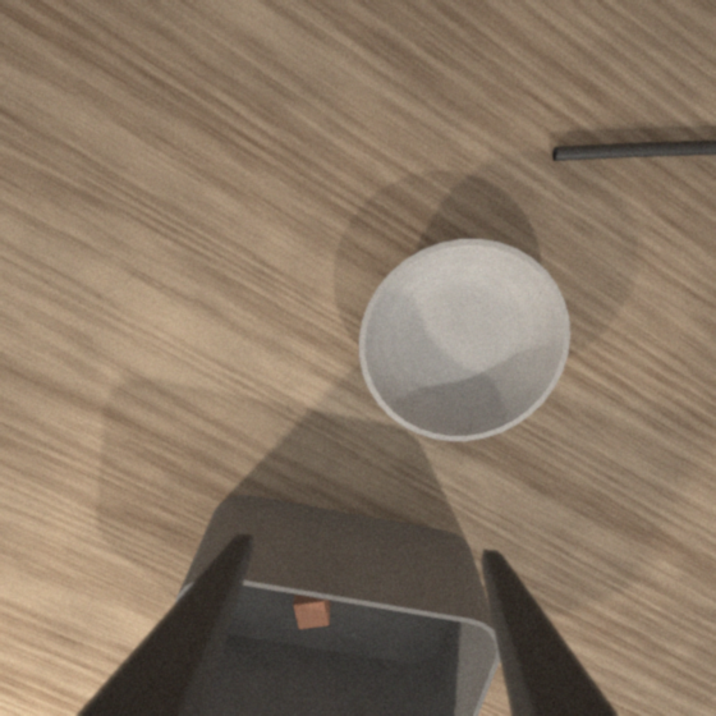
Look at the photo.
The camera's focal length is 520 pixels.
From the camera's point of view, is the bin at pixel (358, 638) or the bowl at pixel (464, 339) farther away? The more distant is the bin.
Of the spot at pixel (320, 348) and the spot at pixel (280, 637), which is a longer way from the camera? The more distant is the spot at pixel (280, 637).
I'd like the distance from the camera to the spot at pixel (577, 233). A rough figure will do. Maybe 11 inches.
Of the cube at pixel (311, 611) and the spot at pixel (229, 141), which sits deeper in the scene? That's the cube at pixel (311, 611).
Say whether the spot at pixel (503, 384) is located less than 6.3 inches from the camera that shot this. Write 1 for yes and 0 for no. 0
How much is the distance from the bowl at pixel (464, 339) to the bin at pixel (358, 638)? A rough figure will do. It comes to 8 inches.
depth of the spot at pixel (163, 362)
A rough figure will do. I'd say 11 inches.
